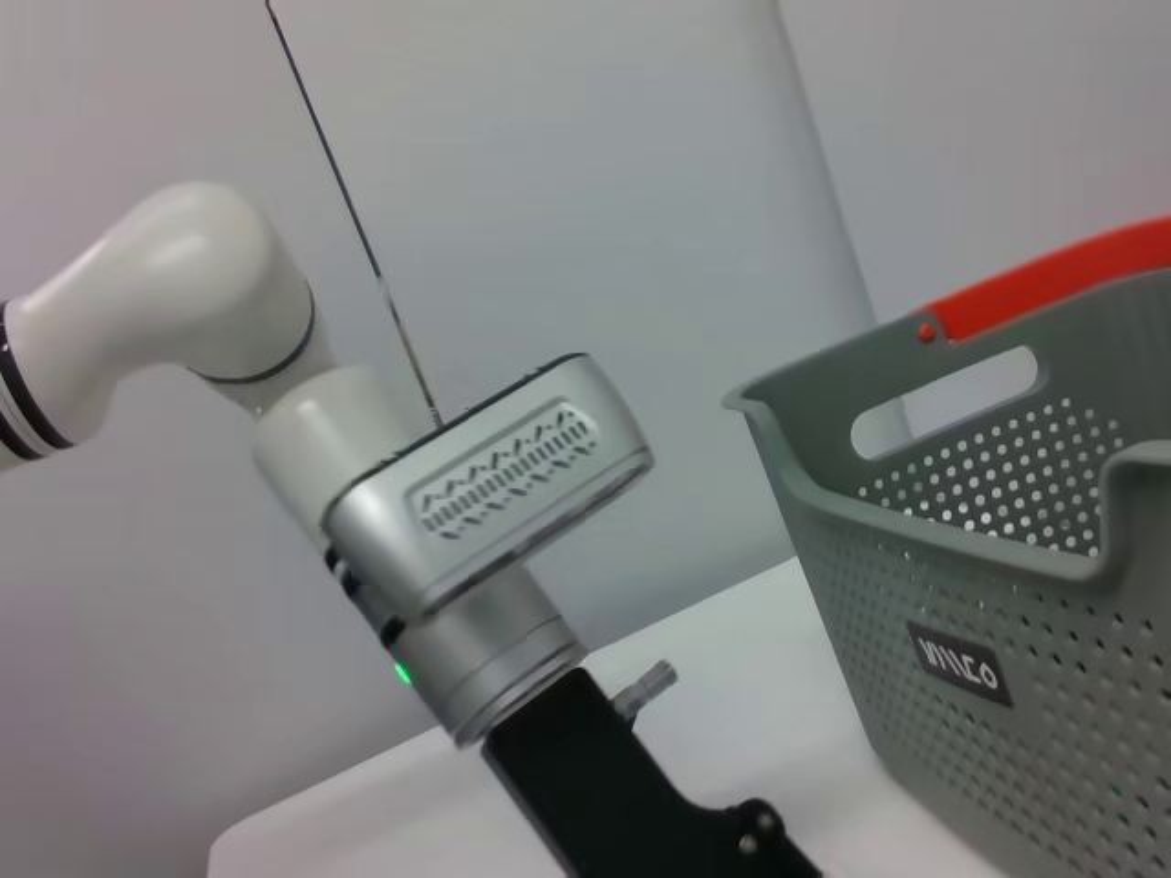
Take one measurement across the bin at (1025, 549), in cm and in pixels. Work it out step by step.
Actual size ≈ 26.1 cm
Opposite edges: (947, 299), (947, 825)
Apparent size = 825 − 299 = 526 px
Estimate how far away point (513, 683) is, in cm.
39.6
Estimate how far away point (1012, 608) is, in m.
0.338
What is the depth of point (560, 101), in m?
0.818
